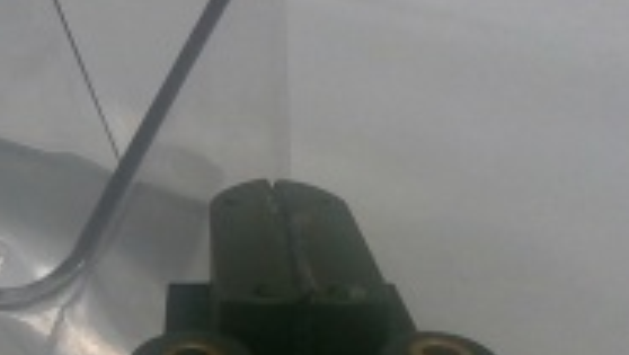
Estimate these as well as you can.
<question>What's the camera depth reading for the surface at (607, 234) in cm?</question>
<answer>16.4</answer>
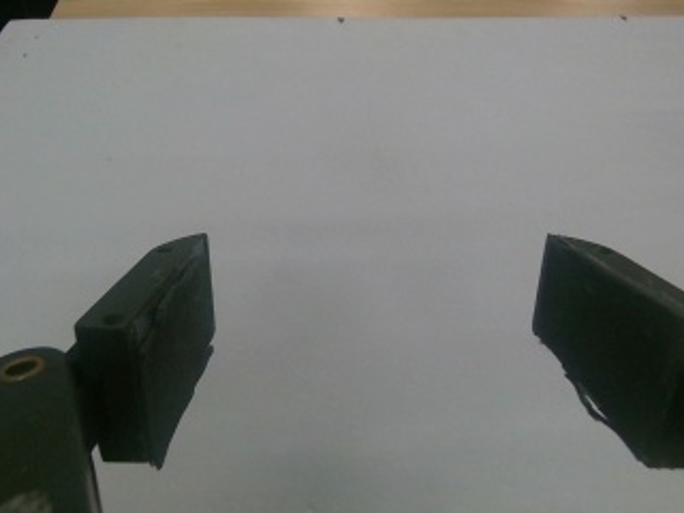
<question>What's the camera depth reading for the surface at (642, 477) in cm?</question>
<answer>14.3</answer>
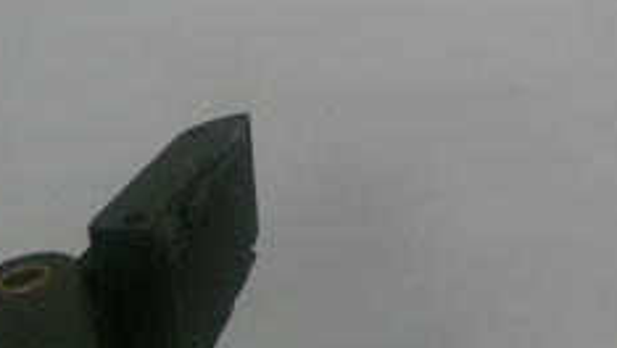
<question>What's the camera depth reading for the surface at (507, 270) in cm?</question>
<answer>16.2</answer>
